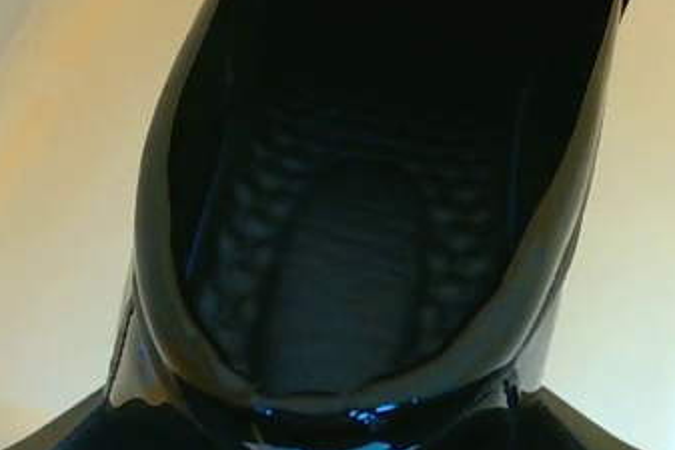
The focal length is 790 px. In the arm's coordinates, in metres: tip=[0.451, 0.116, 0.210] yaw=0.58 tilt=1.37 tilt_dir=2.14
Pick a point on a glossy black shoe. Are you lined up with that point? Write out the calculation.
Glossy black shoe: pixel (365, 167)
Going straight down, the gripper lands at: (316, 398)
Error right in the image ≈ 0.006 m
Error up in the image ≈ 0.026 m
Image right, in the arm's axes = (cos(yaw), sin(yaw)) = (cos(0.58), sin(0.58)) = (0.836, 0.548)
Image up, in the arm's axes = (-sin(yaw), cos(yaw)) = (-0.548, 0.836)
Move = error right × image right + error up × image up = 0.006 × (0.836, 0.548) + 0.026 × (-0.548, 0.836) = (-0.009, 0.025) m
Goal = tip + move = (0.451, 0.116) + (-0.009, 0.025) = (0.442, 0.141) m
Distance to move = √((-0.009)² + 0.025²) = 0.027 m
Lined up (within 0.02 m)? 0.027 ≥ 0.02, so no
